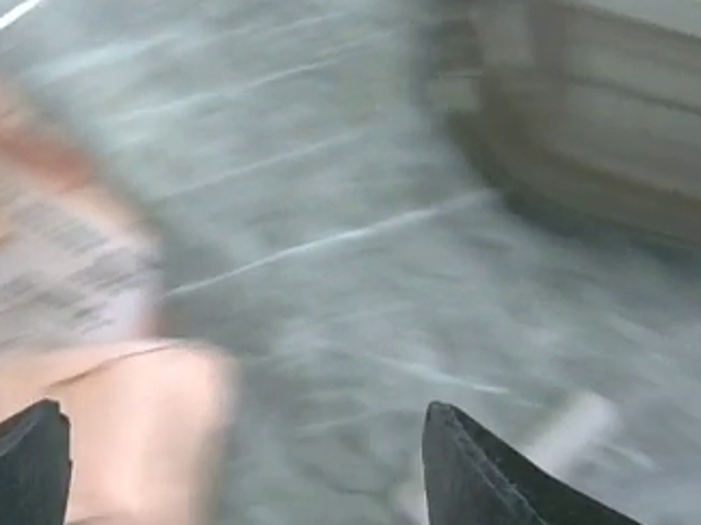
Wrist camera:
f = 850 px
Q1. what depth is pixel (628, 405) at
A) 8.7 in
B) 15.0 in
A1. B

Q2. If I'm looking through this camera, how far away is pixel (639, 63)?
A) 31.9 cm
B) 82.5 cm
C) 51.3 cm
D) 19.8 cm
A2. A

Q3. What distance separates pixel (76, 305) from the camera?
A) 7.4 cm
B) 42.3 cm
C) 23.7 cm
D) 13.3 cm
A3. C

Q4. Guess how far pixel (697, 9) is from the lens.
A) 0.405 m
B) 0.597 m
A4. A

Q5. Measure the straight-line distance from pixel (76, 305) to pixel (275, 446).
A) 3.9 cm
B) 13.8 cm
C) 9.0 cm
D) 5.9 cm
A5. B

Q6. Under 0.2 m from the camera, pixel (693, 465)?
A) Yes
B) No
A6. B

